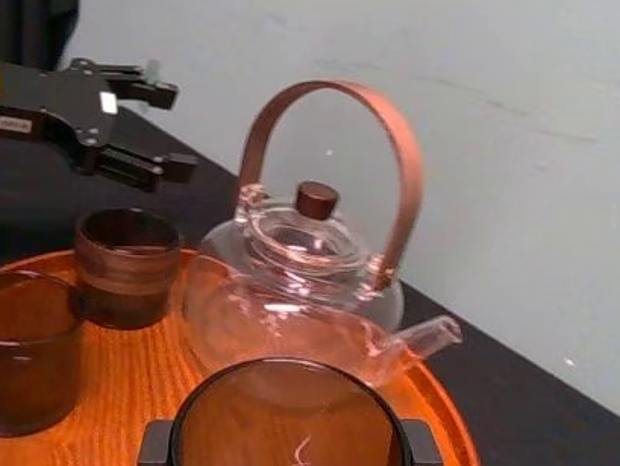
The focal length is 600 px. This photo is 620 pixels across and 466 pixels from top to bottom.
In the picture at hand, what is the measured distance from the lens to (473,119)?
1.726 ft

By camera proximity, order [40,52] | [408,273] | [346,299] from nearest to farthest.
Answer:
[346,299], [408,273], [40,52]

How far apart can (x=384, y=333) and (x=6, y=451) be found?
0.214 metres

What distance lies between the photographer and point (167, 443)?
0.164 metres

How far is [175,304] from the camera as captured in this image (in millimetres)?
431

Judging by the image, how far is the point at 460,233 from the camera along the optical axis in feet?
1.792

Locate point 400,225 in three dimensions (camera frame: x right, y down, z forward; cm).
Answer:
(4.9, -0.4, 33.1)

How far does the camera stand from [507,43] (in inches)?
19.69

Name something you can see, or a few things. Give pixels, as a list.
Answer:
- glass (291,454)

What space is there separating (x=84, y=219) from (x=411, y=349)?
0.227m

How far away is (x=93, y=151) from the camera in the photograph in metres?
0.358

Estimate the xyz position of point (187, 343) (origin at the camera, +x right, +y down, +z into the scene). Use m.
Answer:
(-0.083, 0.075, 0.395)

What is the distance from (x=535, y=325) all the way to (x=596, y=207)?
109mm

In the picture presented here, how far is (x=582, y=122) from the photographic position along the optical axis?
46.7 centimetres

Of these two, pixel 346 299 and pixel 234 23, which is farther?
pixel 234 23

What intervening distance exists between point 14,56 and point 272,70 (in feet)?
1.704

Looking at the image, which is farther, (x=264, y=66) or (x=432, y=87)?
(x=264, y=66)

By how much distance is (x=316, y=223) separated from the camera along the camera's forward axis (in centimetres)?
37.0
